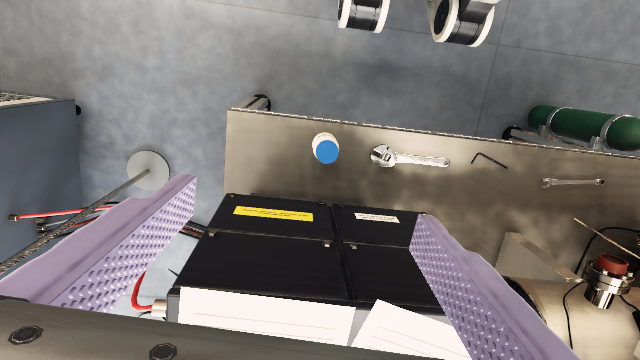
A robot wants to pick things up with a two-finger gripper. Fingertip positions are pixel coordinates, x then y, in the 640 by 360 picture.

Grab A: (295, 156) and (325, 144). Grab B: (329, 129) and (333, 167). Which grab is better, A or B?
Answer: B

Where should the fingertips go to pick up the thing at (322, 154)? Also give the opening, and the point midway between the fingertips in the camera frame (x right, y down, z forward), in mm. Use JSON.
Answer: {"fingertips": [[311, 153], [341, 142]], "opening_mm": 74, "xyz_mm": [15, -74, 810]}

